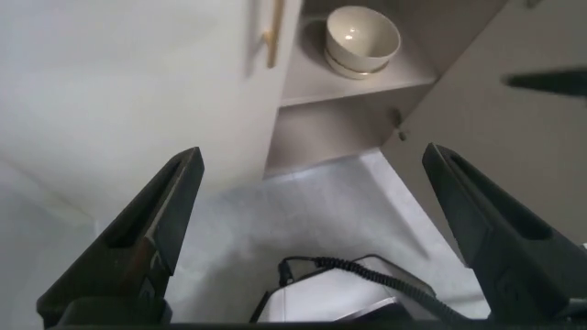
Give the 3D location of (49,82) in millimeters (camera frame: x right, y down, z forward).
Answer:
(-272, -97, 331)

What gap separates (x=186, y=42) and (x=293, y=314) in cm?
48.5

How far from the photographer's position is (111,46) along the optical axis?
0.318m

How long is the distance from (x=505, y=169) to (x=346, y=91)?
0.369m

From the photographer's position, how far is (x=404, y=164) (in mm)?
858

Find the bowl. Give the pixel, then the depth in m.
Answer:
(363, 34), 0.664 m

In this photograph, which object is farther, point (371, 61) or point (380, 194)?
point (380, 194)

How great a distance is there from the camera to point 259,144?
2.059 ft

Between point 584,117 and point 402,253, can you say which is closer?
point 584,117

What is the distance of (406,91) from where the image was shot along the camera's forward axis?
0.783 m

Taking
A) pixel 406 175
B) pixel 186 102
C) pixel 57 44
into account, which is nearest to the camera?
pixel 57 44

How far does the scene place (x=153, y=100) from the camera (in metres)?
0.411

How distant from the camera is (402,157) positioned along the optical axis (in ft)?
2.819

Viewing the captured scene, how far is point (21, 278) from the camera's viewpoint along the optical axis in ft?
1.406

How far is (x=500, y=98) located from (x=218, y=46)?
539mm

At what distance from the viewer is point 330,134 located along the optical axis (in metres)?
0.896

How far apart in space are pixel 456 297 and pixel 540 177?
46.7cm

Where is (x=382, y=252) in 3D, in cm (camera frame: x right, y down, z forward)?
(26.5, 24.9, 88.5)
